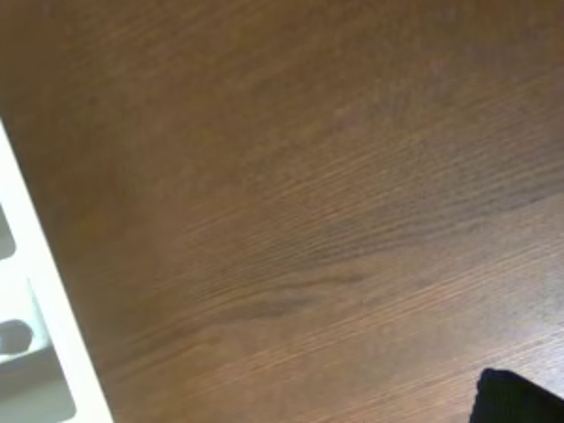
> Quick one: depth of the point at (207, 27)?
About 36.2 cm.
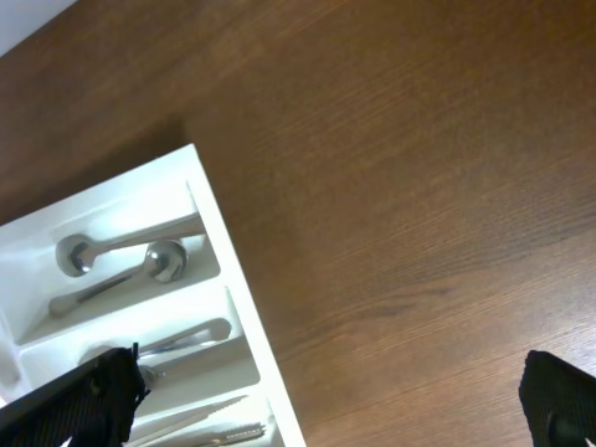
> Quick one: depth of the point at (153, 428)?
About 44.0 cm.
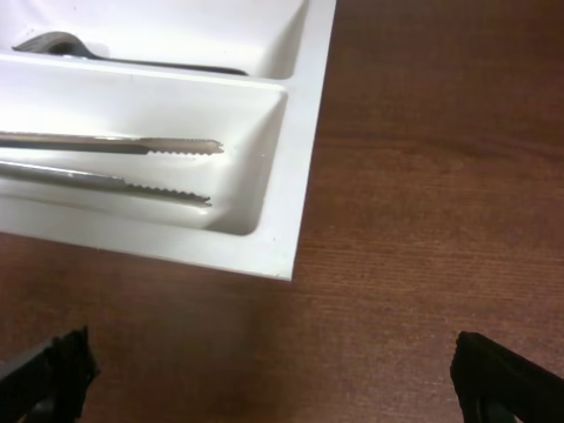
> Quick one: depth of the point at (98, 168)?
About 22.9 cm.
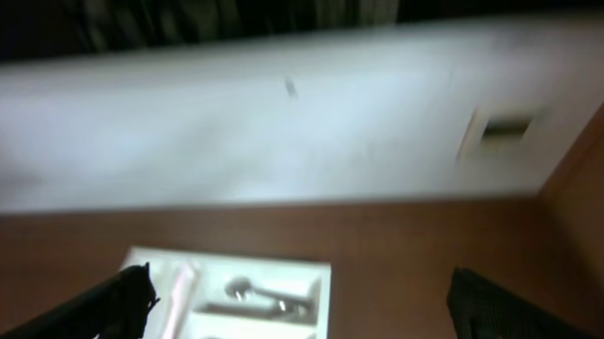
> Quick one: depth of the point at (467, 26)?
About 49.0 cm.
